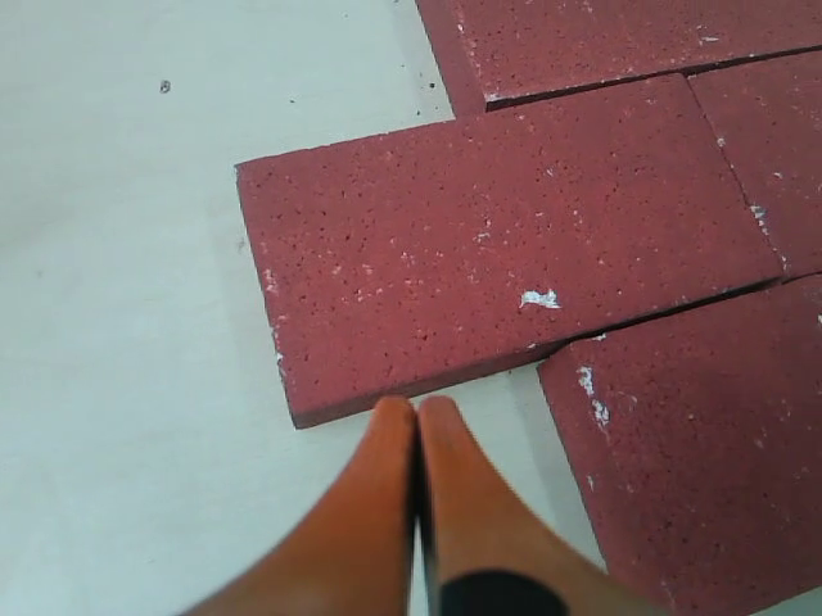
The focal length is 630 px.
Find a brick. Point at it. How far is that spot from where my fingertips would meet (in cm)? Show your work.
Where the fingertips would meet: pixel (418, 447), depth ≈ 12.0 cm
Brick: pixel (418, 249), depth ≈ 28.4 cm
Forward = object depth − fingertip depth = 28.4 − 12.0 = 16.4 cm
Right of the fingertips ≈ 0.2 cm
Down from the fingertips ≈ -4.5 cm
Distance = √(forward² + right² + down²) = √(16.4² + 0.2² + (-4.5)²) = 17.0 cm
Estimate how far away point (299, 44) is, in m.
0.38
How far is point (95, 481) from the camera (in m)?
0.28
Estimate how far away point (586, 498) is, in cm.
29.5
